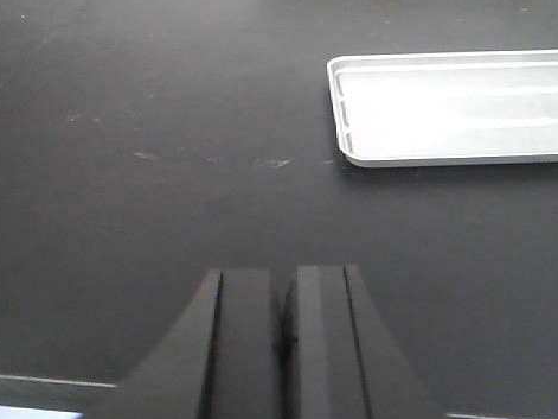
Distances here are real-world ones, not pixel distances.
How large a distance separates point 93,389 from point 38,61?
13.63 inches

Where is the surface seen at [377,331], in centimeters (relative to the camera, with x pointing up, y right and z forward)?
(-1.9, 1.6, 9.5)

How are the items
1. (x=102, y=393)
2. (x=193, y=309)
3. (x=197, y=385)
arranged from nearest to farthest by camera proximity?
(x=197, y=385) → (x=193, y=309) → (x=102, y=393)

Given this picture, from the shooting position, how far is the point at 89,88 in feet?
1.538

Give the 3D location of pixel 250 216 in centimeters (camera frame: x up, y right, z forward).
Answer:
(-0.4, -1.6, 34.1)

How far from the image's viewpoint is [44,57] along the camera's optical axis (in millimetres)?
517

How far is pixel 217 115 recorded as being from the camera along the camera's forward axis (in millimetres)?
429

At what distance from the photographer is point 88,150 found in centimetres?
39.9

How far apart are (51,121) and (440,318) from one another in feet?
1.011

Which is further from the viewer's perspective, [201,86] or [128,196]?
[201,86]

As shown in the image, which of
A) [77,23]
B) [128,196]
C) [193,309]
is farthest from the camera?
[77,23]

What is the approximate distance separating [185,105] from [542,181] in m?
0.255

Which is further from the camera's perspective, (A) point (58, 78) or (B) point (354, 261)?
(A) point (58, 78)

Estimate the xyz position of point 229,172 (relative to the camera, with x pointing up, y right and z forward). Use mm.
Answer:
(23, -32, 375)

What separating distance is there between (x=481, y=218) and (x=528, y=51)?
235 millimetres

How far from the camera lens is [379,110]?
0.416m

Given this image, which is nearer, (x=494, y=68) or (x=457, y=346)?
(x=457, y=346)

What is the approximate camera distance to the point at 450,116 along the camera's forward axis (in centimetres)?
41.0

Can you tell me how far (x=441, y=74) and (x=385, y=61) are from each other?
0.150 ft

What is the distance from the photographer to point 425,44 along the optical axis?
0.511 m

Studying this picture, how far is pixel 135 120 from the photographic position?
428 millimetres

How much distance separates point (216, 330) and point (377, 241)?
0.767 feet

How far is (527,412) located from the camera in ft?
0.809
